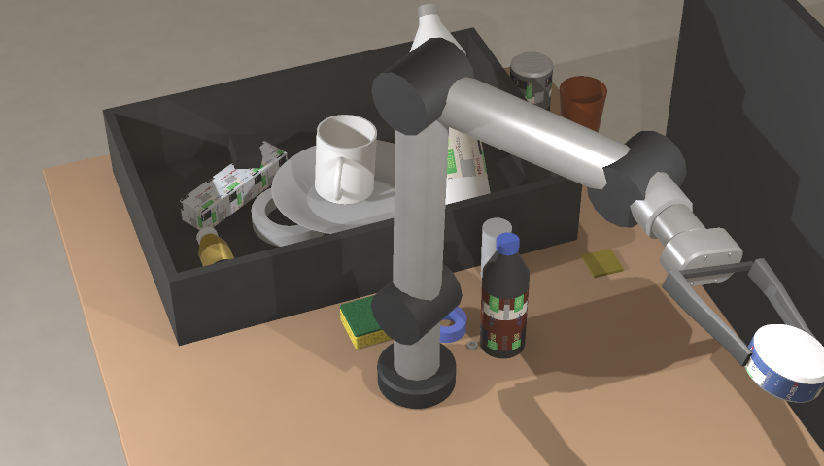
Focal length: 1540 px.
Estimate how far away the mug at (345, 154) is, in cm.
229.2
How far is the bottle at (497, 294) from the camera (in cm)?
199.9
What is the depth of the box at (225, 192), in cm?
242.0
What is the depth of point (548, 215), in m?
2.204
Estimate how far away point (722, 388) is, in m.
2.040
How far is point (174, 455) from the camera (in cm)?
195.6
